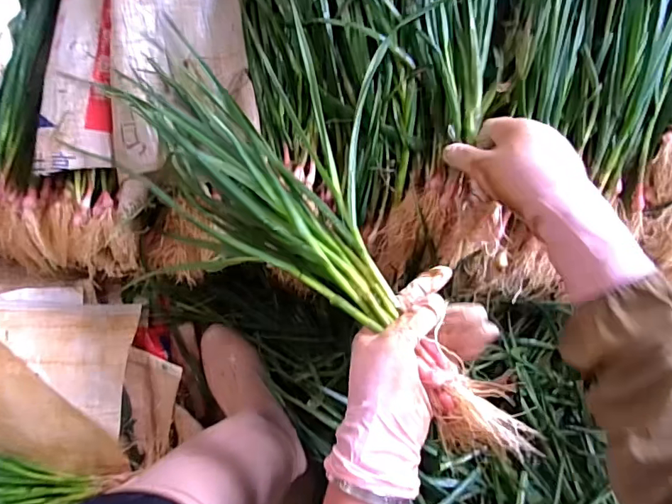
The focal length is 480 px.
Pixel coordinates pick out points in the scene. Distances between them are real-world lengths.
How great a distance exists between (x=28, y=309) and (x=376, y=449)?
0.567m

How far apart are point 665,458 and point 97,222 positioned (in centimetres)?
58.9

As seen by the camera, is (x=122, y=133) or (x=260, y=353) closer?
(x=122, y=133)

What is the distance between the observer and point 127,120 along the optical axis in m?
0.551

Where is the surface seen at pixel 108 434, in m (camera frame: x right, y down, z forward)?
(-0.313, 0.250, 0.635)

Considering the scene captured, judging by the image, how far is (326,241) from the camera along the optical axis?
1.382ft

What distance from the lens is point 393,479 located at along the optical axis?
1.083 feet

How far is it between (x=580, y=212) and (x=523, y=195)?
0.045 meters

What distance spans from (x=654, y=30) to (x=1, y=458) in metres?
0.946

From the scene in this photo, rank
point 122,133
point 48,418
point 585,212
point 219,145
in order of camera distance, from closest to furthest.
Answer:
point 585,212, point 219,145, point 122,133, point 48,418

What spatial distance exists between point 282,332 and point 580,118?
1.484ft

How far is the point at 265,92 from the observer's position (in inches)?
22.20

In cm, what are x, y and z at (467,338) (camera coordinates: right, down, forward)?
(10.9, 7.1, 40.2)

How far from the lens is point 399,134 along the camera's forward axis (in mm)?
511

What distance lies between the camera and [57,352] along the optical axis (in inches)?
25.03

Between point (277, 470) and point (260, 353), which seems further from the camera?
point (260, 353)

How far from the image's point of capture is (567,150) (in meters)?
0.434

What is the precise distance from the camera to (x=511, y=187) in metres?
0.410

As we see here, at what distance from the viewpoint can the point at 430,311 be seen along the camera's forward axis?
1.257ft

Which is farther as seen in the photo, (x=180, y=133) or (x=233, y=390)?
(x=233, y=390)

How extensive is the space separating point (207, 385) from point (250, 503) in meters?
0.277

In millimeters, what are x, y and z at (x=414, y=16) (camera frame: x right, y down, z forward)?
(77, -234, 480)

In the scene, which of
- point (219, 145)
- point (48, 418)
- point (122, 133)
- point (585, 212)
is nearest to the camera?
point (585, 212)
